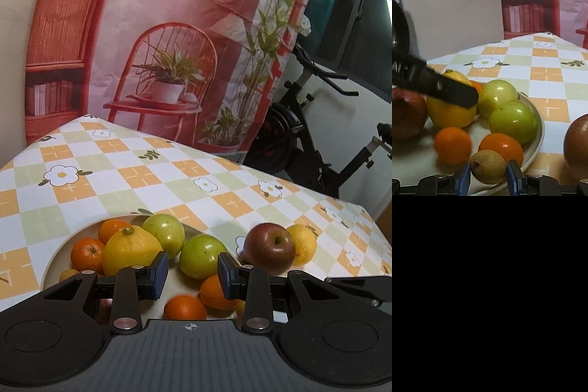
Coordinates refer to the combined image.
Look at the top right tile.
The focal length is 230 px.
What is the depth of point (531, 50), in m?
0.486
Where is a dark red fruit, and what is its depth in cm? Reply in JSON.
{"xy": [399, 114], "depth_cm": 22.2}
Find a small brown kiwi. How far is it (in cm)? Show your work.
Position in the image: (488, 167)
Edges: (488, 149), (488, 184)
Size in the image = 184 - 149 = 35 px
Physical size: about 2.3 cm
Distance from the camera = focal length * physical size / size in the image = 230 * 2.3 / 35 = 15.1 cm
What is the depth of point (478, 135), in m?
0.253
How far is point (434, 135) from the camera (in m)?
0.260
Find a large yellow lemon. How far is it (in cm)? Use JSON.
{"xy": [450, 115], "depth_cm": 23.5}
